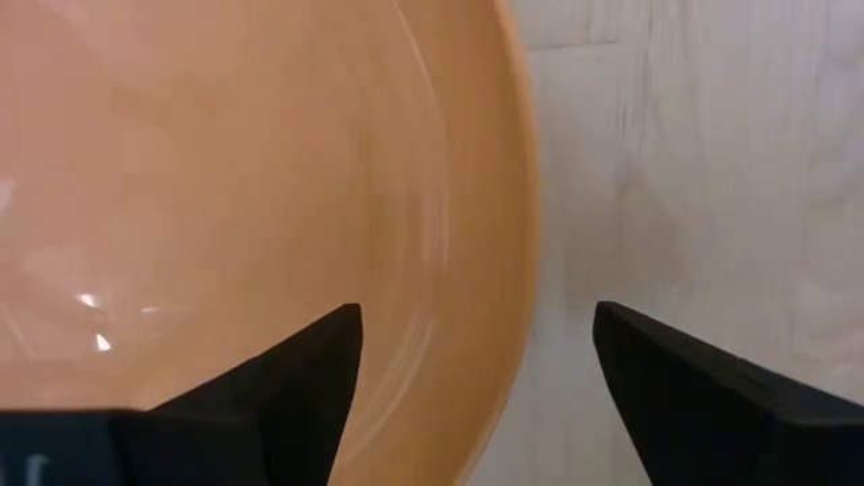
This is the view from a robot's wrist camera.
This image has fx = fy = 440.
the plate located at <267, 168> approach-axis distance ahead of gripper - 0.03 m
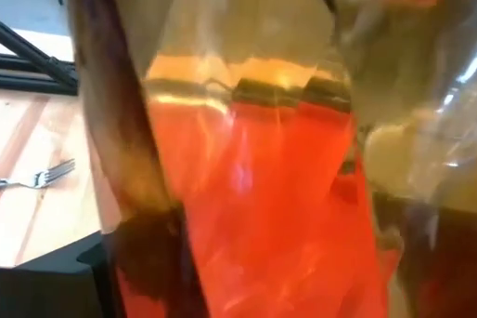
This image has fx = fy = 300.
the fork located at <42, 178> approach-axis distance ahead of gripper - 0.28 m
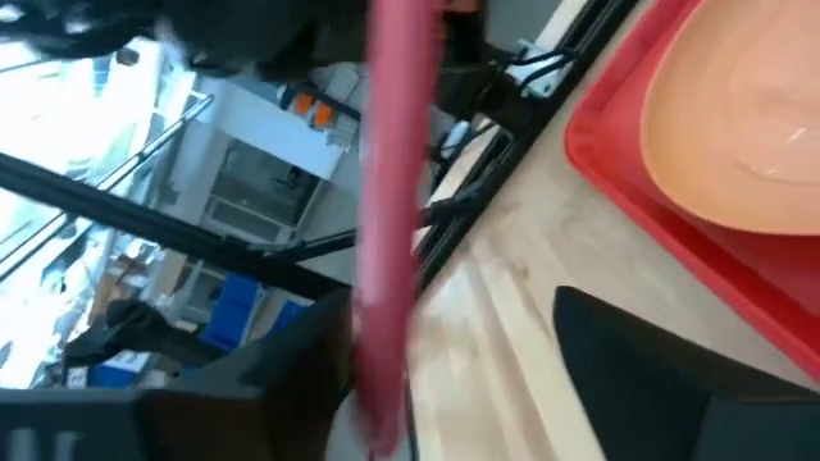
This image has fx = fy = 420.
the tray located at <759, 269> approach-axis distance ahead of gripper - 0.13 m
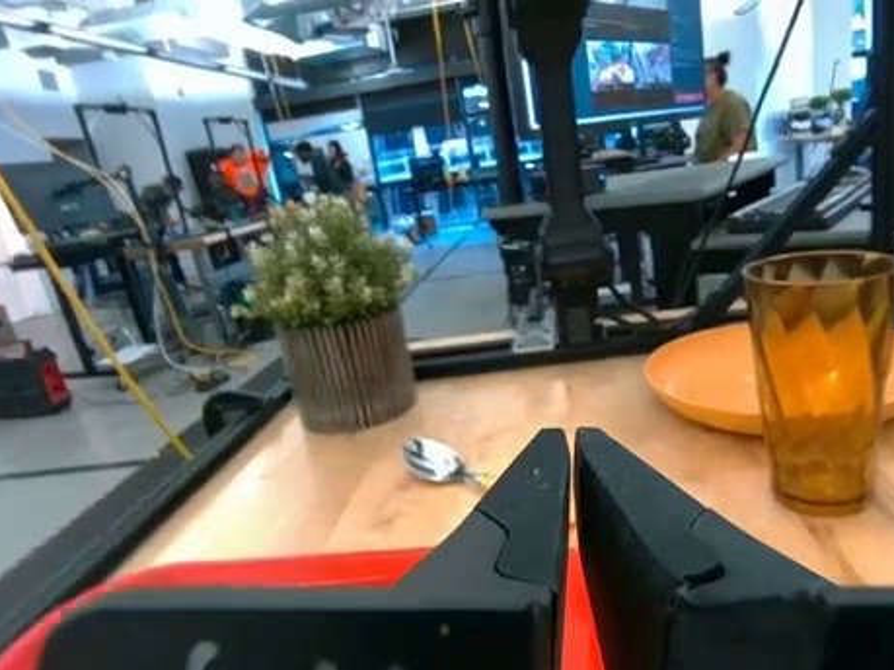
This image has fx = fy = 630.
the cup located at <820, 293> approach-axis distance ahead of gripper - 0.25 m
